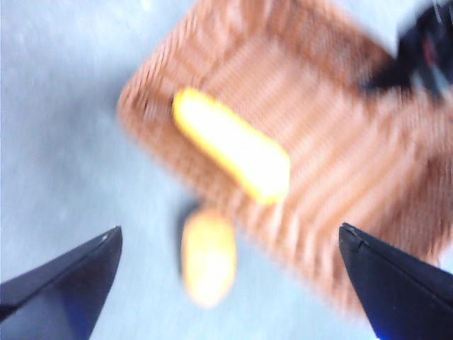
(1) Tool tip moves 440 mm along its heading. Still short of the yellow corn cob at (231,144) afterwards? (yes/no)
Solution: no
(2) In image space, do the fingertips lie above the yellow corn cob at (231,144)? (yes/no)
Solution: no
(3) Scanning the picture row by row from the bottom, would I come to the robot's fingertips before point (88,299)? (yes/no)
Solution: no
